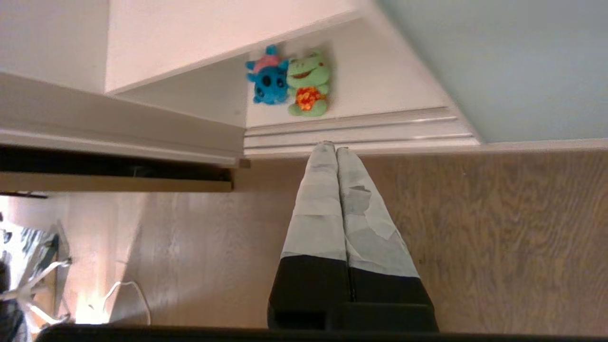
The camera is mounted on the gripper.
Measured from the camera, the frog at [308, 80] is 85 cm away.
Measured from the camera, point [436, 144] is 74 cm away.
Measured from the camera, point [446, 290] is 77 cm away.
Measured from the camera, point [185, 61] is 53 cm away.
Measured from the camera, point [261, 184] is 114 cm away.
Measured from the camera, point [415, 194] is 83 cm away.
